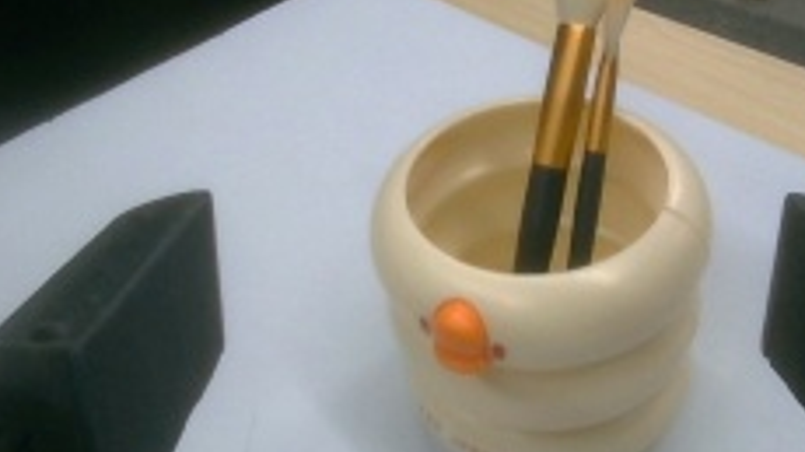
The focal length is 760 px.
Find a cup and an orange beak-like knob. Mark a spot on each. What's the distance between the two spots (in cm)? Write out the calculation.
Cup: at (544, 352), depth ≈ 20.1 cm
Orange beak-like knob: at (456, 327), depth ≈ 20.0 cm
Offset across the image ≈ 2.4 cm
Depth offset = 20.1 - 20.0 = 0.1 cm
Total distance = √(offset across the image² + depth offset²) = √(2.4² + 0.1²) = 2.4 cm
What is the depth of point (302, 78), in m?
0.468
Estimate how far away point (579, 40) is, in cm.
22.8
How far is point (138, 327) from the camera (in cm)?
7.5
